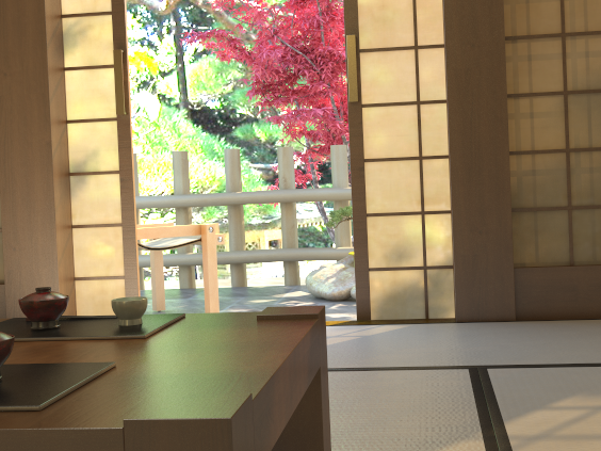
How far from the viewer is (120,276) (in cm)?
449

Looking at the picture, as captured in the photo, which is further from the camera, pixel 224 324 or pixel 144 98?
pixel 144 98

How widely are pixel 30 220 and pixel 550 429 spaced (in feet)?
9.17

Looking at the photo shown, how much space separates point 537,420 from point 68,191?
278 centimetres

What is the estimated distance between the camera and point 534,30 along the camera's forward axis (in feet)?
13.4

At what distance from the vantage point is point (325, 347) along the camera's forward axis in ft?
6.77

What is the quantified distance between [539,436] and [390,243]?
2.13 m

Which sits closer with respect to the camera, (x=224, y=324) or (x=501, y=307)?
(x=224, y=324)

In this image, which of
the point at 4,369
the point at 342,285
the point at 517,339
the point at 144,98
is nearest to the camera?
the point at 4,369

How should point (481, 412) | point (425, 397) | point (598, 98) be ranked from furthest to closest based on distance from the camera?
1. point (598, 98)
2. point (425, 397)
3. point (481, 412)

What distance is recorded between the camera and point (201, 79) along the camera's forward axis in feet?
34.2

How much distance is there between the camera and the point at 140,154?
10.4 meters

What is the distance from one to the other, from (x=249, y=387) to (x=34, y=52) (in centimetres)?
335

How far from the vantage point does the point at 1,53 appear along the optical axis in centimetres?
432

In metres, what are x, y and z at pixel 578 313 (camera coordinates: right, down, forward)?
(1.20, 0.38, 4.07)

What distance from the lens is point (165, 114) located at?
10.4 meters

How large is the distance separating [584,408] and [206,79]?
8427 mm

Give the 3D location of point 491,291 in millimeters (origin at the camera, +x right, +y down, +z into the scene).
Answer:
(824, 284, 4068)

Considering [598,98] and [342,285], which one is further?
[342,285]

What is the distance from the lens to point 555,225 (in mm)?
4110

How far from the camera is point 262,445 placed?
4.21 ft

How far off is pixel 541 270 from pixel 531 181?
39 cm

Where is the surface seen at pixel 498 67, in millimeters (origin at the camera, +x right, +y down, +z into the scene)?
(845, -674, 4021)
